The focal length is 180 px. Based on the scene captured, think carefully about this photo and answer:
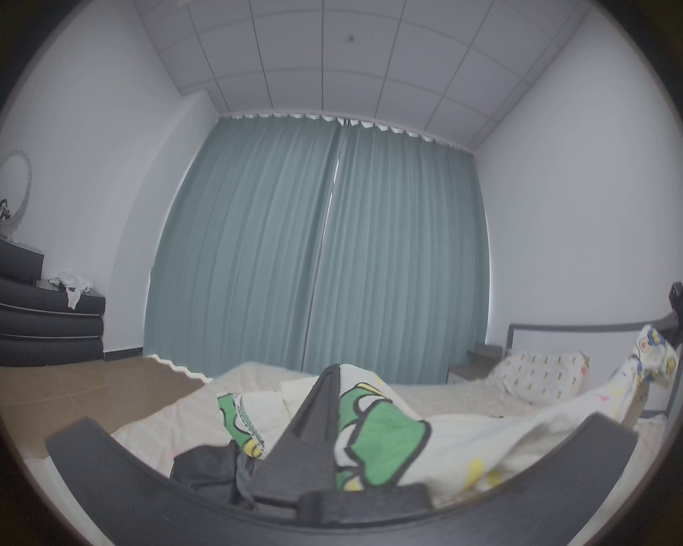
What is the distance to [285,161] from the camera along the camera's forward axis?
5.249 feet

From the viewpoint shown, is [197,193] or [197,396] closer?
[197,396]

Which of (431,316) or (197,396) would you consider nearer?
(197,396)

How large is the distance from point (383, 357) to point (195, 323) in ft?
5.260

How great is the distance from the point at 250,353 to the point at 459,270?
1939 mm

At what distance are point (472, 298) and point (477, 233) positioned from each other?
2.248 ft

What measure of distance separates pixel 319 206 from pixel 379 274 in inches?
30.57

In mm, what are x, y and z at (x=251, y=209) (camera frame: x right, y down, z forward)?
(-787, -564, 1495)

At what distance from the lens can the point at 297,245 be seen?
1.452m

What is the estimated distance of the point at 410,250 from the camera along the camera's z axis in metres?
1.525

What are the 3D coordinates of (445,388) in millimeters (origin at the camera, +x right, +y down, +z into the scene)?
(691, 758, 984)

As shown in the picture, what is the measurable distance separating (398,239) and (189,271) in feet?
6.169

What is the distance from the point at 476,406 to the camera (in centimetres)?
70.1

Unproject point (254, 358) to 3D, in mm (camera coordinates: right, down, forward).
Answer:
(-669, 672, 1282)

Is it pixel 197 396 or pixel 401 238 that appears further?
pixel 401 238

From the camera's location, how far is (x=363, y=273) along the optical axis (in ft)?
4.792

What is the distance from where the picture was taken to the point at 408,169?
167.6 centimetres

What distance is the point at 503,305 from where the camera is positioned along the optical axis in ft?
4.285

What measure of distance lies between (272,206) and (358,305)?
1119mm

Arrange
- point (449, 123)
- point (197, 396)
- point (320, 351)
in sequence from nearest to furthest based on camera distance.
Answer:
point (197, 396) → point (320, 351) → point (449, 123)

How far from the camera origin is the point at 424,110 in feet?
4.803

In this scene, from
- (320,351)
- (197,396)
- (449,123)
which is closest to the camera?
(197,396)

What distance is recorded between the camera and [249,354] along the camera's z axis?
1.286 meters
